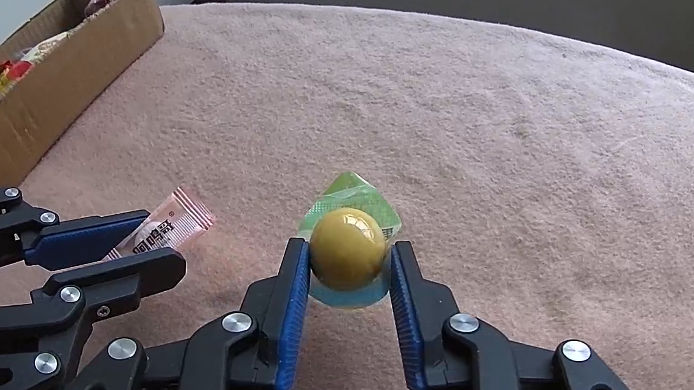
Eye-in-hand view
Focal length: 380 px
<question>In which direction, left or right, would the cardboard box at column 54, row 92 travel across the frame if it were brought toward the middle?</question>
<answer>right</answer>
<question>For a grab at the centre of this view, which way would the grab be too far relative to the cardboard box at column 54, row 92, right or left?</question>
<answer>right</answer>
